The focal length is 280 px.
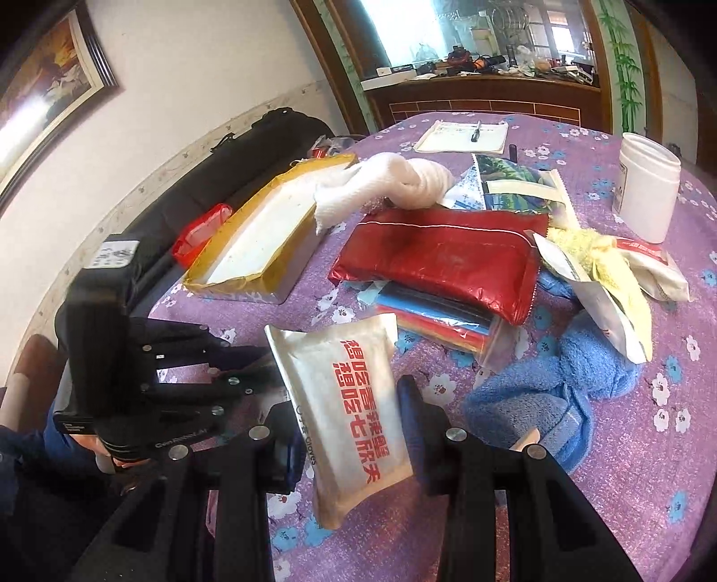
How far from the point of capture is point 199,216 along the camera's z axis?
42.45 inches

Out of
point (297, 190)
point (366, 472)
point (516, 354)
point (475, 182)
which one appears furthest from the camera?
point (297, 190)

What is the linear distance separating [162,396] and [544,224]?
259mm

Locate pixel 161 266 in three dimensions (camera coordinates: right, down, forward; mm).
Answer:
(-863, -193, 1007)

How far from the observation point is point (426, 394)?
17.5cm

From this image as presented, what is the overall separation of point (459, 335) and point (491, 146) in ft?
1.41

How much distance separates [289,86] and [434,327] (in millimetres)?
1913

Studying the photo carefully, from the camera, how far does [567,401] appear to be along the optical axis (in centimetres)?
11.5

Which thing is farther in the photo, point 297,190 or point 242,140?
point 242,140

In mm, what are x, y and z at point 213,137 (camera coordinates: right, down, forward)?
(-783, -956, 1165)

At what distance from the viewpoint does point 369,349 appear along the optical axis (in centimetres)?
11.4

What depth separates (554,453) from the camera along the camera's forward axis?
0.10 meters

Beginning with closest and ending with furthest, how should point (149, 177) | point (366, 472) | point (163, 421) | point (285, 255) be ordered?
point (366, 472) < point (163, 421) < point (285, 255) < point (149, 177)

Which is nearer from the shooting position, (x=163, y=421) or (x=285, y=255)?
(x=163, y=421)

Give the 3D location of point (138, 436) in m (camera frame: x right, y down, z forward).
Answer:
(-0.114, 0.068, 0.100)

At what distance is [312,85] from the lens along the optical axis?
4.626 ft

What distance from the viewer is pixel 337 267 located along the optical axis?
0.732 ft

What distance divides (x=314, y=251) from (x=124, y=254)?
0.24m

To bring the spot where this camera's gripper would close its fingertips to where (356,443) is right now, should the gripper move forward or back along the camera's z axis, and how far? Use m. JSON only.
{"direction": "back", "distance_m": 0.035}

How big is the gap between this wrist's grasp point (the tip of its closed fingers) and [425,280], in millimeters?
75

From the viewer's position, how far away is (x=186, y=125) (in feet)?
3.37

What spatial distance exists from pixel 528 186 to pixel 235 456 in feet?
0.80

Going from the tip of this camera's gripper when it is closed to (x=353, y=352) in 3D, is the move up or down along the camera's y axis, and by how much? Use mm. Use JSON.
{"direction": "up", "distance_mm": 19}

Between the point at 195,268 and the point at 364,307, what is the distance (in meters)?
0.29

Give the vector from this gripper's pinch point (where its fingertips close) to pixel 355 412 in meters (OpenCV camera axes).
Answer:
(0.000, 0.002, -0.031)

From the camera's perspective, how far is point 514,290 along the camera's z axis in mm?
129

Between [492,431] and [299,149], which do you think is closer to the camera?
[492,431]
